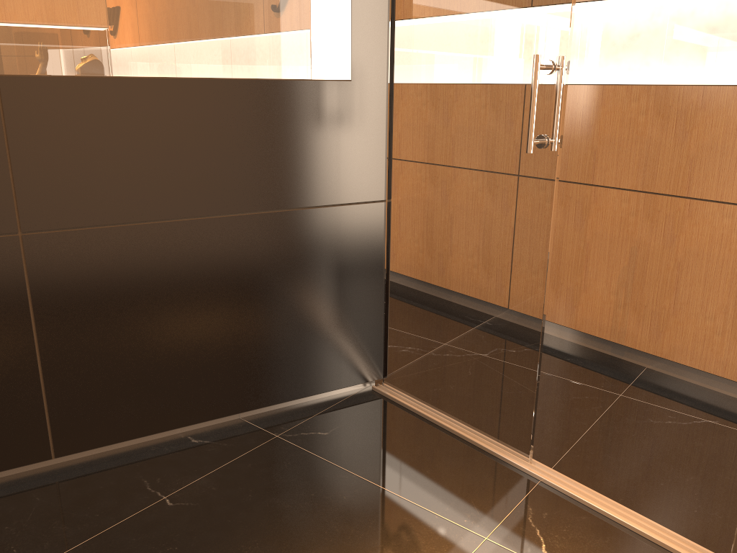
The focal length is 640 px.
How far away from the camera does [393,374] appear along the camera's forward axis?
306cm

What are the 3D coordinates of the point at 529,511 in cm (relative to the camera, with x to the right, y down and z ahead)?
(57, 83, 225)

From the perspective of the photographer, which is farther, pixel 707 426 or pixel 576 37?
pixel 576 37

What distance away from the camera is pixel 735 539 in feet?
6.35

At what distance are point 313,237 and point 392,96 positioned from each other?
0.69 m

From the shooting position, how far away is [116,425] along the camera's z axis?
2525mm

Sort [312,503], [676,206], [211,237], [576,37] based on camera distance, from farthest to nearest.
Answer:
[576,37] > [676,206] > [211,237] > [312,503]

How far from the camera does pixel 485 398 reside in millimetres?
2623

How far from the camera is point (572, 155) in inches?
137

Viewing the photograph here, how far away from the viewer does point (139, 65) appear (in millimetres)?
2240

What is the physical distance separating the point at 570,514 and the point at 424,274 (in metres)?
1.10

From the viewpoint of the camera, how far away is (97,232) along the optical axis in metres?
2.31

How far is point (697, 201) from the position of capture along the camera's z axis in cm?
301

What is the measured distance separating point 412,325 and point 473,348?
1.17ft

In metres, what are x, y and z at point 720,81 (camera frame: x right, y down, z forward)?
(1.57, -0.87, 2.85)

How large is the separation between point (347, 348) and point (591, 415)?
116cm

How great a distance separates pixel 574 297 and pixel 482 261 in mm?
1339

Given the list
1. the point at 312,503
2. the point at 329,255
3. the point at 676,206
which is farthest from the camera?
the point at 676,206

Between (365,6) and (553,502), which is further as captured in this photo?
(365,6)

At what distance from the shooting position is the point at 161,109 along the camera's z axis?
2308mm

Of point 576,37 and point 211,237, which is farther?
point 576,37

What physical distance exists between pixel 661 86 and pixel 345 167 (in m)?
1.59

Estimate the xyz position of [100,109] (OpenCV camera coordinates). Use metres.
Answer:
(-0.93, -0.58, 2.21)
